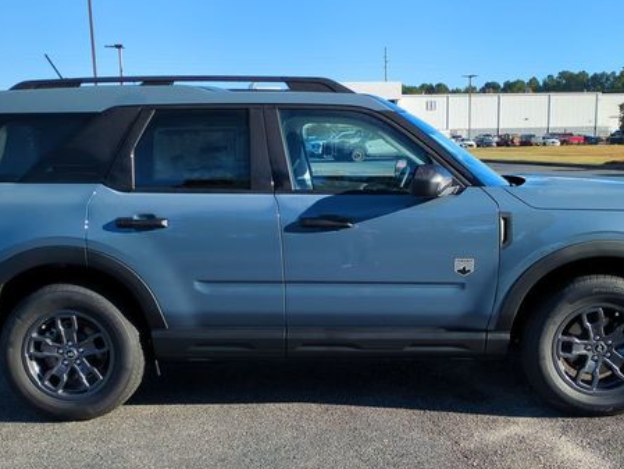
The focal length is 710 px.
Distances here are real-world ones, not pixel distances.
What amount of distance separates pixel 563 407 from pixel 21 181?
11.0ft

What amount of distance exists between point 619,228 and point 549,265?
0.43m

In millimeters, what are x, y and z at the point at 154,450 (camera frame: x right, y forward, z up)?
(-830, 3753, -1139)

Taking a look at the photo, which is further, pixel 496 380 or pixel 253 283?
pixel 496 380

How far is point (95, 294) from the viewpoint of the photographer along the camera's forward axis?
13.4 feet

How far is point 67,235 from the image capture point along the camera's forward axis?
398cm

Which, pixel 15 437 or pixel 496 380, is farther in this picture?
pixel 496 380

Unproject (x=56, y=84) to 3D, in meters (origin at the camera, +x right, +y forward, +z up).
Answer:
(-1.56, 4.43, 0.91)

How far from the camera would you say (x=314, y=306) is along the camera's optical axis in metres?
3.98

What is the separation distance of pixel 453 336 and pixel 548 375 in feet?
1.94

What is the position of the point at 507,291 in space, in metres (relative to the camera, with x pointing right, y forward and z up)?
(1.09, 3.93, -0.32)

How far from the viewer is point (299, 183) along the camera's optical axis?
4.04 m

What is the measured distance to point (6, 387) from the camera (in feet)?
15.6

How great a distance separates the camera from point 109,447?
381 cm

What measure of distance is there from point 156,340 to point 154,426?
497 mm

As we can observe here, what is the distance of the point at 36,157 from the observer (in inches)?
163

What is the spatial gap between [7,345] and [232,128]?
70.0 inches

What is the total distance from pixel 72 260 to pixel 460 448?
92.0 inches

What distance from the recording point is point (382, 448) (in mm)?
3686

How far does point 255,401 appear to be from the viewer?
14.5 ft
